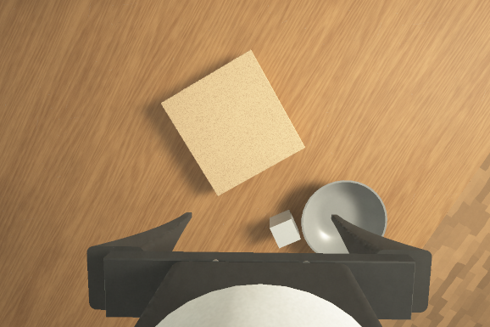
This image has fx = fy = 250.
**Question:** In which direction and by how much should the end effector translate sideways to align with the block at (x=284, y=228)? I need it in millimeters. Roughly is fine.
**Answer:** 34 to the right

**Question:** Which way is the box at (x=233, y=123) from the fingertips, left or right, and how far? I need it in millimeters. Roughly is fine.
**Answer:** 44 to the left

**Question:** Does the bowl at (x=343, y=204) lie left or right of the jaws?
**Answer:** right

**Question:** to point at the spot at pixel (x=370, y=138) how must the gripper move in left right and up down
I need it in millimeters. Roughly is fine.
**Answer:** 178 to the right, 31 up

